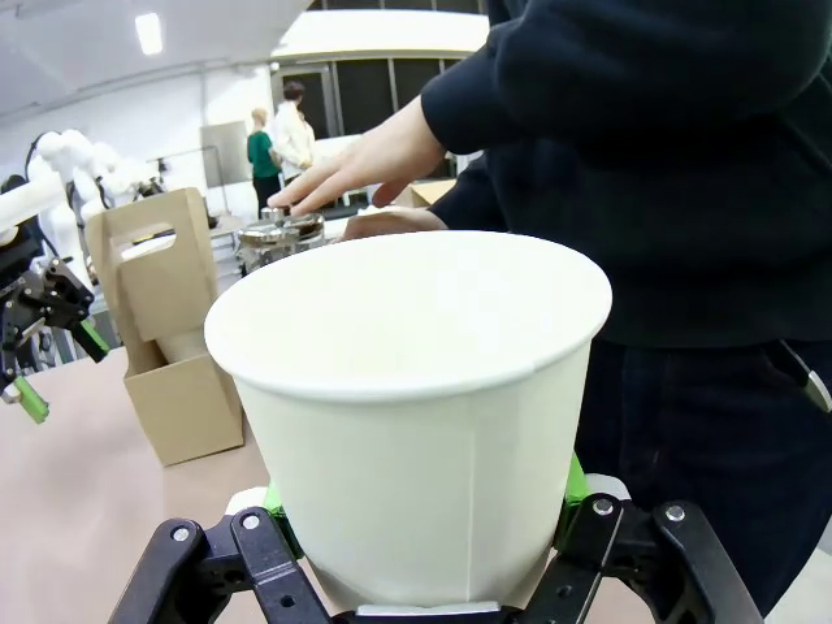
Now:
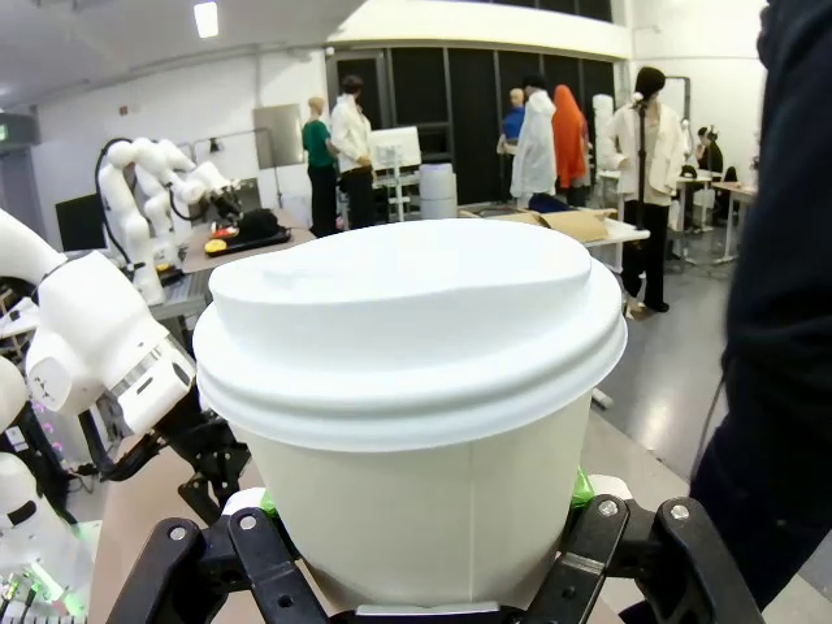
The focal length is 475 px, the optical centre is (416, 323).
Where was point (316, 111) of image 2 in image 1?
[259, 122]
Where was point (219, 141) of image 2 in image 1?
[166, 160]
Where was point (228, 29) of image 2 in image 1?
[171, 44]
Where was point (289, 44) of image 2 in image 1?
[233, 61]
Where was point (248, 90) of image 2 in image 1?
[195, 108]
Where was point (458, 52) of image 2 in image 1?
[403, 62]
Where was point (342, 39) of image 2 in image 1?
[286, 54]
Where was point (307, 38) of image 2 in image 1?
[251, 53]
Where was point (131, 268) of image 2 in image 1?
[60, 264]
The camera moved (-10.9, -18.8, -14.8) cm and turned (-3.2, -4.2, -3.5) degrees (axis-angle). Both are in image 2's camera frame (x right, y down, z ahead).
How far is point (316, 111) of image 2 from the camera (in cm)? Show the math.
In image 1: (259, 122)
Lens distortion: too large to triangulate
Depth: about 443.4 cm
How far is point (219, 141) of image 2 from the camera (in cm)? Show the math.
In image 1: (166, 160)
Lens distortion: too large to triangulate
Depth: about 546.5 cm
